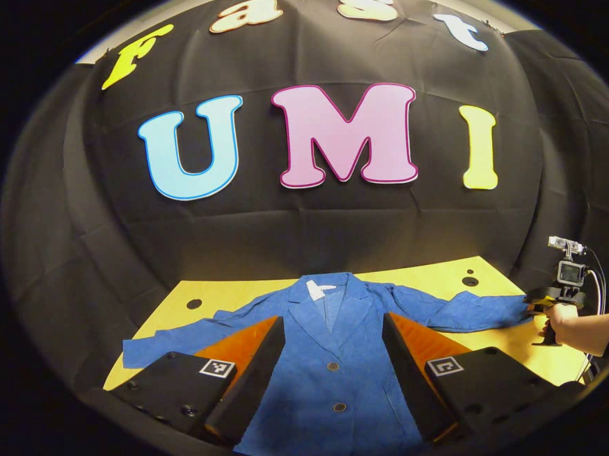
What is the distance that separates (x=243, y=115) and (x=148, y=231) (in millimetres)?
530

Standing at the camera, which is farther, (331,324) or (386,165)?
(386,165)

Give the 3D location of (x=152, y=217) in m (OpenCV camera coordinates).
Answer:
(-0.507, -0.053, 0.617)

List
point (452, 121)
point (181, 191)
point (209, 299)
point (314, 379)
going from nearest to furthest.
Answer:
1. point (314, 379)
2. point (452, 121)
3. point (181, 191)
4. point (209, 299)

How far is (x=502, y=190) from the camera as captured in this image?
0.501 meters

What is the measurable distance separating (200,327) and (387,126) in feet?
2.473

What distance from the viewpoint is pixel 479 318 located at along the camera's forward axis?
0.357 metres

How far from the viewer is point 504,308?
1.115 feet

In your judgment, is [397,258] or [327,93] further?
[397,258]

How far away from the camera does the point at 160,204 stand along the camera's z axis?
0.594 m

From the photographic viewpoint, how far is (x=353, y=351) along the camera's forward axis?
358mm

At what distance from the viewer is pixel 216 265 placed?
0.702 metres

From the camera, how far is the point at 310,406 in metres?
0.247

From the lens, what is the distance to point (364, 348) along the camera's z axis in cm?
35.9

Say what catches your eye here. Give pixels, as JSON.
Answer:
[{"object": "bare forearm", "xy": [593, 331]}]

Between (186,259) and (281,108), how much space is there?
2.018 feet

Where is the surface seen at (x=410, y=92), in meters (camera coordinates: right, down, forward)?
(0.247, -0.398, 0.418)

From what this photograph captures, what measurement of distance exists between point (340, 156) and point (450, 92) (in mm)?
399
